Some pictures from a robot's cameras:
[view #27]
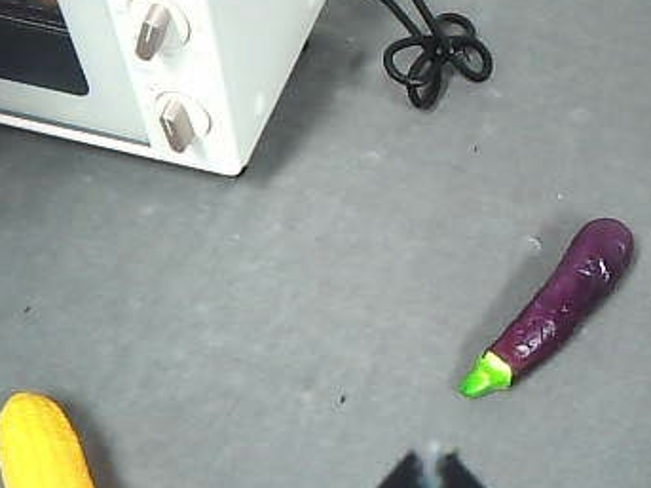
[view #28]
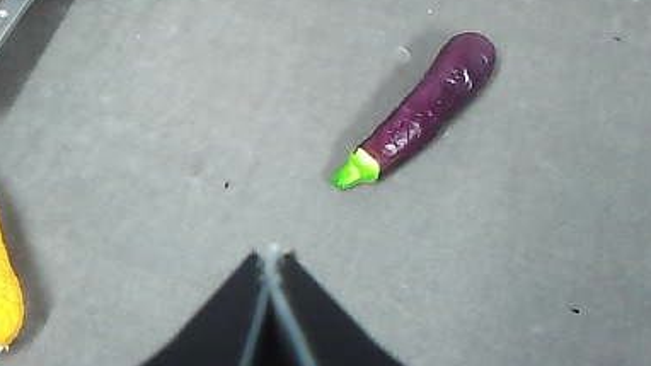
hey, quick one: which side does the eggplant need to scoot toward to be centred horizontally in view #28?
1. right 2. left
2
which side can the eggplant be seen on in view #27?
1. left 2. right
2
